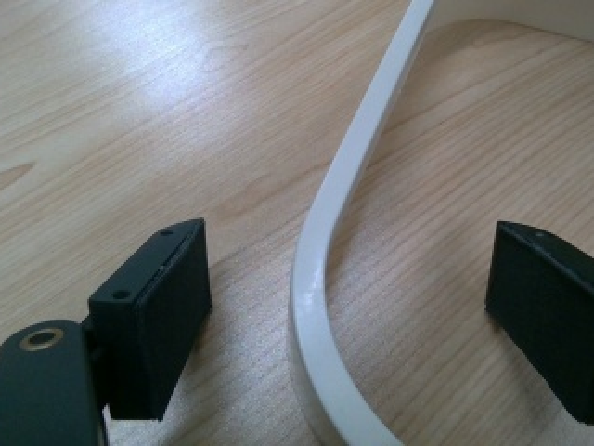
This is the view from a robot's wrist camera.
**Quick one: depth of the white handle at (338, 203)?**
3.2 inches

**How do point (242, 19) and point (314, 144) compare, which is closer to the camera?**
point (314, 144)

**distance from camera to point (52, 175)?**
5.0 inches

**Can you tell me whether point (275, 272) or point (145, 119) is closer to the camera?**
point (275, 272)

**camera to point (132, 166) distance pls**
5.0 inches

**Say how far point (242, 19) is from point (305, 359).**
5.8 inches

